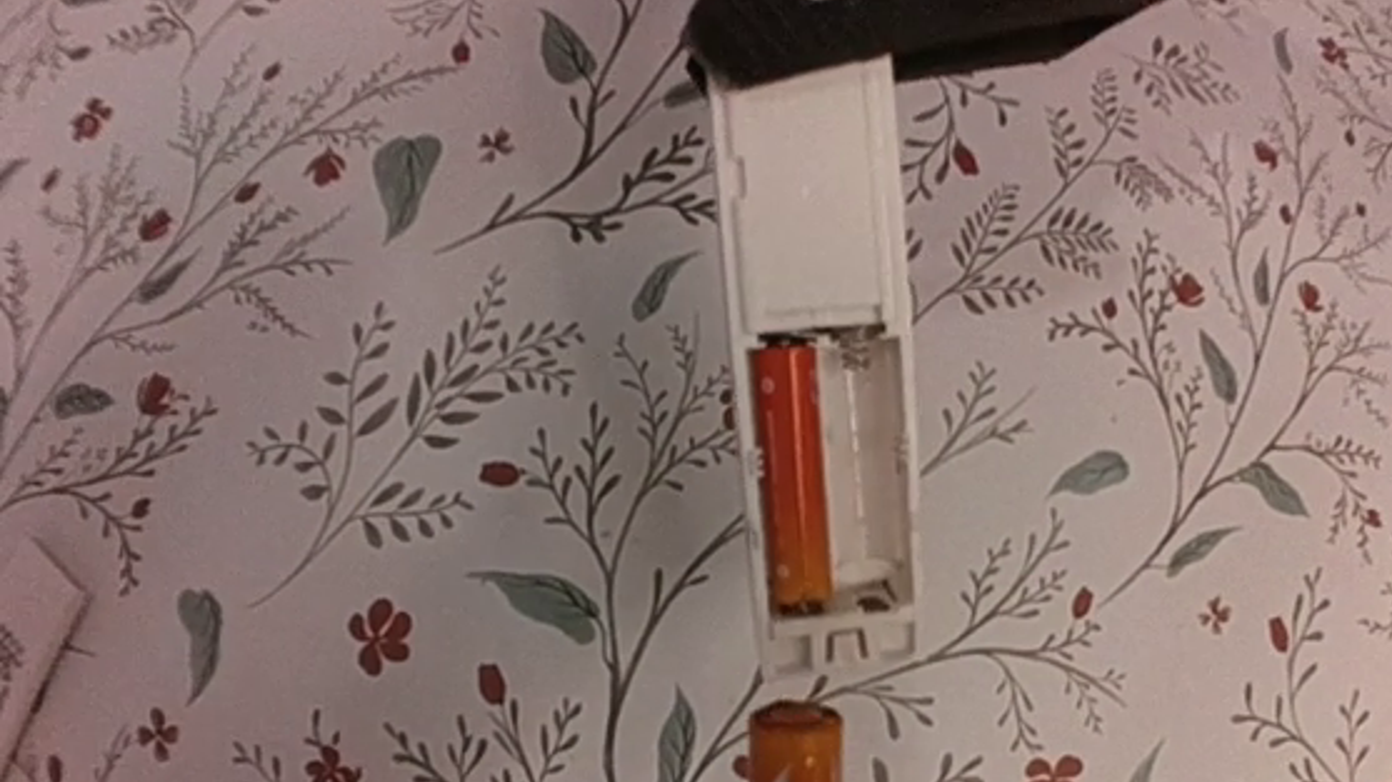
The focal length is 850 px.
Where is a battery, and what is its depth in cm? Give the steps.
Location: (780, 366)
Edges: (781, 340), (803, 614)
Size in the image = sqrt((803 - 781)^2 + (614 - 340)^2) = 275 px
Real size ≈ 4.6 cm
Distance from the camera = focal length * real size / size in the image = 850 * 4.6 / 275 = 14.2 cm
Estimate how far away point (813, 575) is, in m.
0.139
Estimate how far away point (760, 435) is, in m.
0.133
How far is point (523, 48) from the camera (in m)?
0.218
